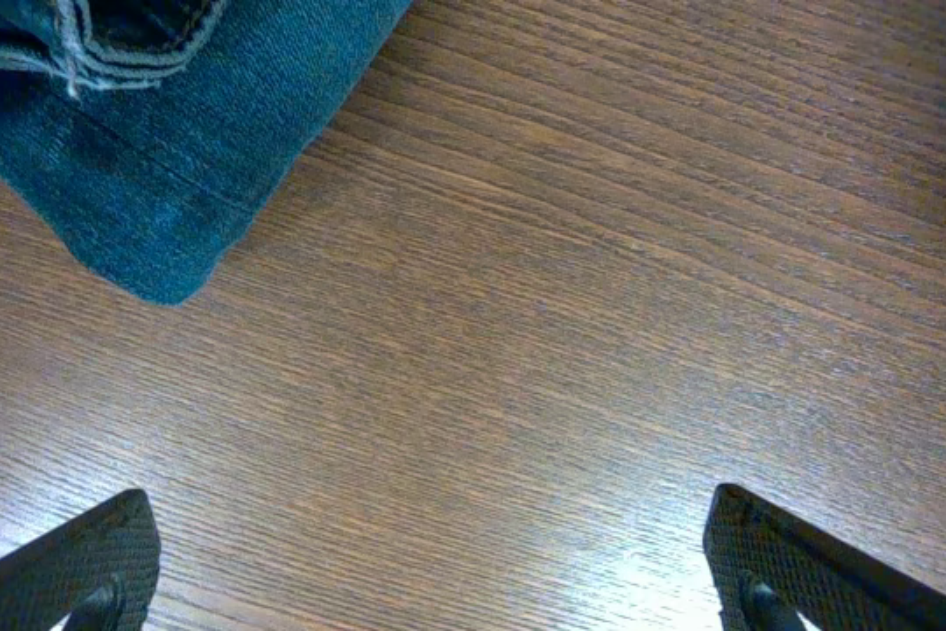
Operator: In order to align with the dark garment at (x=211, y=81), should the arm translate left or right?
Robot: Left.
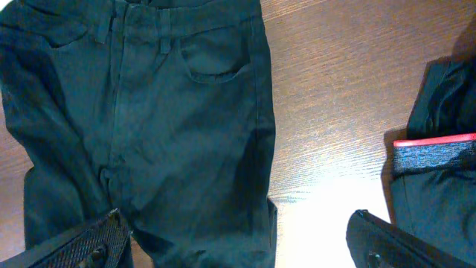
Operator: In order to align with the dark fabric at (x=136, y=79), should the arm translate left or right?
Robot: Left.
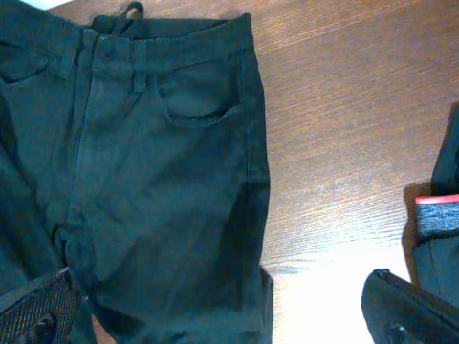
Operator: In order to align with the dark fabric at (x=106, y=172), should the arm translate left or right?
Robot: Left.
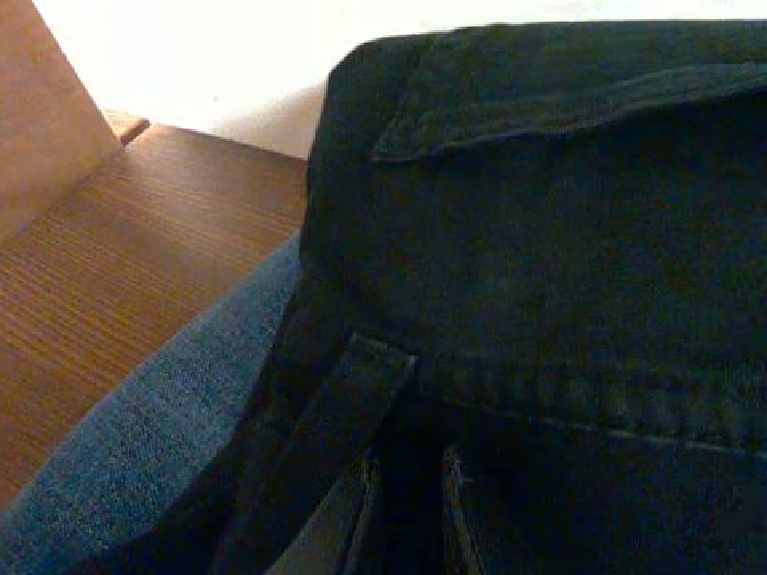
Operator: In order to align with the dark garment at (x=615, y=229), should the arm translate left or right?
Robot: Right.
